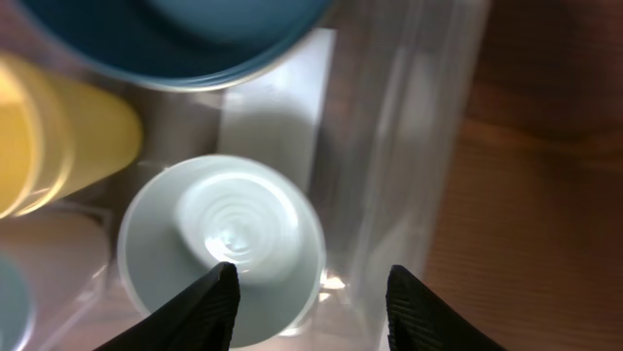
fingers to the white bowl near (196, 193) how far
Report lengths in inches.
The fingertips are 6.0 in from the white bowl near (196, 193).

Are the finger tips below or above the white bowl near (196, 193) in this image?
The finger tips appear below the white bowl near (196, 193) in the image.

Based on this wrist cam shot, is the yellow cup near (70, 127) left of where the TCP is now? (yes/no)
yes

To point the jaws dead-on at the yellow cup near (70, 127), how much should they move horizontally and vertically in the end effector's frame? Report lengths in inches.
To center the yellow cup near (70, 127) on the tool axis, the gripper moves 4.6 in left and 1.1 in up.

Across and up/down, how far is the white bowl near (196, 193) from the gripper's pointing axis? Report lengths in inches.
The in-plane displacement from the gripper axis to the white bowl near (196, 193) amounts to 3.2 in left and 1.3 in down.

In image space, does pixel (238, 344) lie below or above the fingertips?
In the image, pixel (238, 344) is below the fingertips.

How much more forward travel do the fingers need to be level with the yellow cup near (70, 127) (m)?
0.075 m.

